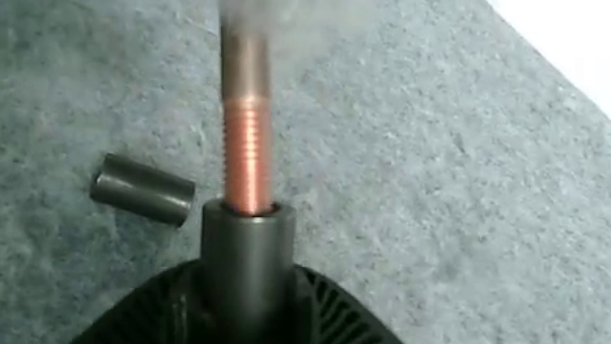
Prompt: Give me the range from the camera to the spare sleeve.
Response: 20.3 cm

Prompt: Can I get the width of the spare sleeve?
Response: 1.7 cm

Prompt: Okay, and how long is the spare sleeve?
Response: 3.4 cm

